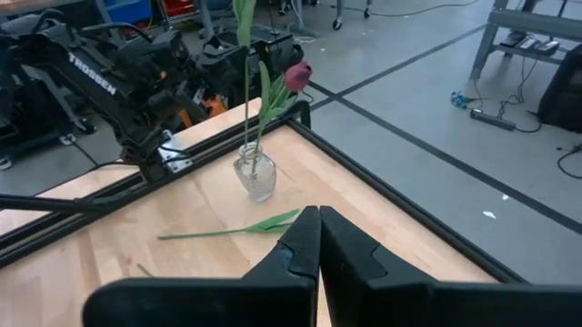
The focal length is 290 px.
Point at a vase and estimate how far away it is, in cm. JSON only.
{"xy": [255, 168], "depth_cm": 58.5}
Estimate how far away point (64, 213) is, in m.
0.593
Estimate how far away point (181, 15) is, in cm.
369.5
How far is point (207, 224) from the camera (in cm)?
60.8
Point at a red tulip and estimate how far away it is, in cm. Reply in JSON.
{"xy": [297, 74], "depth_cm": 40.7}
